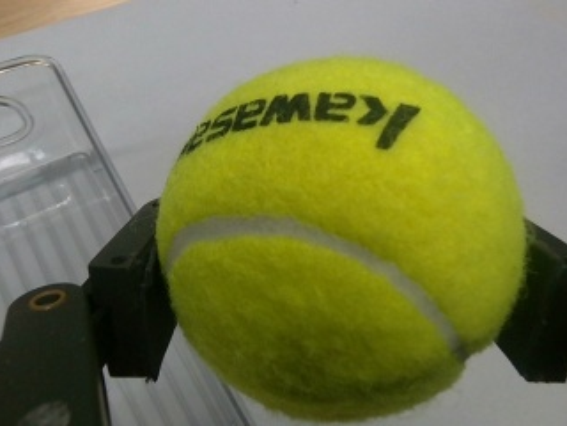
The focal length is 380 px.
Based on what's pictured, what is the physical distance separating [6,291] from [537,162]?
365 mm

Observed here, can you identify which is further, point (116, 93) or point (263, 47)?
point (263, 47)

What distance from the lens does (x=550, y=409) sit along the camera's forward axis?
0.222m

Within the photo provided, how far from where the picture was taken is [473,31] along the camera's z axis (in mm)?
345

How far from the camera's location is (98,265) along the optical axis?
7.0cm

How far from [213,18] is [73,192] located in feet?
0.553

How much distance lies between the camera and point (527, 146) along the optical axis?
0.993 feet

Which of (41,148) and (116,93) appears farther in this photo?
(116,93)

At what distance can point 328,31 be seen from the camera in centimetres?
30.9

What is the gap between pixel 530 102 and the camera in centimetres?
32.4

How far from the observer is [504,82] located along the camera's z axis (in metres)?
0.327

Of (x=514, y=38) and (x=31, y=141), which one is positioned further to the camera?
(x=514, y=38)

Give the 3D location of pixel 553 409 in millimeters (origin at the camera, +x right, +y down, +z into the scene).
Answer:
(156, 113, 222)

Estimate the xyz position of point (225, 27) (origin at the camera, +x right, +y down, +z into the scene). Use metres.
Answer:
(-0.044, -0.141, 0.290)

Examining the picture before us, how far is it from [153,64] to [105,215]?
0.115m

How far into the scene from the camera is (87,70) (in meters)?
0.254

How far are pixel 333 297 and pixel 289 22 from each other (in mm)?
300
